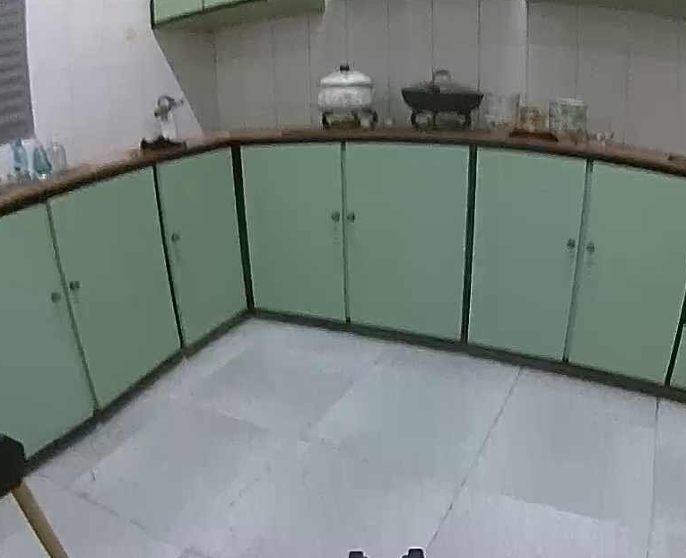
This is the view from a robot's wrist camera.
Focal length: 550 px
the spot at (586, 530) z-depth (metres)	1.10
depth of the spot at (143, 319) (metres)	1.81
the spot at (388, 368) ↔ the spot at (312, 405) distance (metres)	0.34
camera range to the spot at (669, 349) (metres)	1.57
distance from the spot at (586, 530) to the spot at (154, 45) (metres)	2.57
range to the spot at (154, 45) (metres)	2.35
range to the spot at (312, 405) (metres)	1.69
